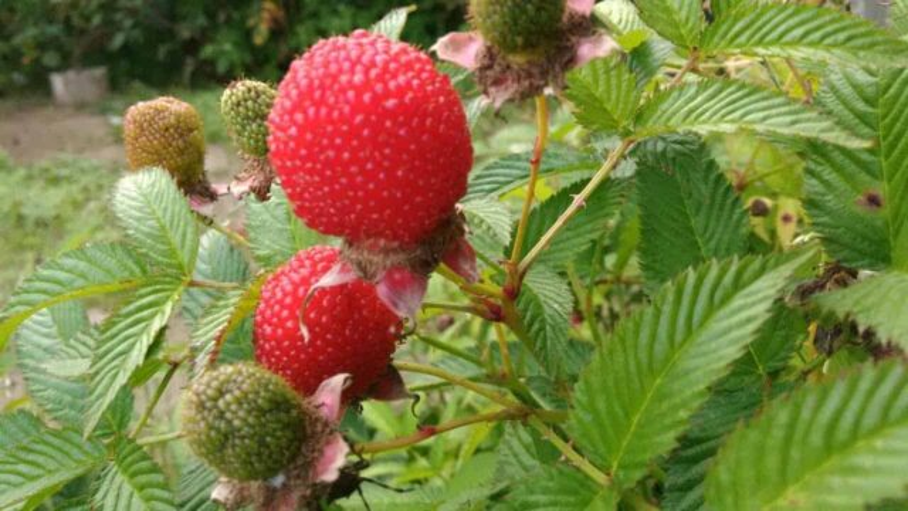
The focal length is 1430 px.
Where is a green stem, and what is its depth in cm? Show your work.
Pixel: (439, 430)
Endpoints: (353, 452), (528, 410)
Span in pixels = √((528 - 353)² + (452 - 410)²) = 180 px
Physical span ≈ 2.5 cm
Distance = focal length · physical span / span in pixels = 1430 · 2.5 / 180 = 19.9 cm
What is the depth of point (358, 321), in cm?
19.2
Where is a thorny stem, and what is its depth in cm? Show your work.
Pixel: (532, 178)
Endpoints: (512, 283), (544, 95)
Span in pixels = √((544 - 512)² + (283 - 95)²) = 191 px
Physical span ≈ 2.6 cm
Distance = focal length · physical span / span in pixels = 1430 · 2.6 / 191 = 19.5 cm
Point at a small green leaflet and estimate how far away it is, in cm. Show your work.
Pixel: (670, 359)
Endpoints: (588, 453), (800, 254)
Span in pixels = √((800 - 588)² + (453 - 254)²) = 291 px
Physical span ≈ 3.5 cm
Distance = focal length · physical span / span in pixels = 1430 · 3.5 / 291 = 17.2 cm
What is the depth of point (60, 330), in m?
0.246
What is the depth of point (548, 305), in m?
0.208
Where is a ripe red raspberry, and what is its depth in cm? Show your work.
Pixel: (371, 141)
Endpoints: (317, 44), (424, 234)
Span in pixels = √((424 - 317)² + (234 - 44)²) = 218 px
Physical span ≈ 2.7 cm
Distance = focal length · physical span / span in pixels = 1430 · 2.7 / 218 = 17.7 cm
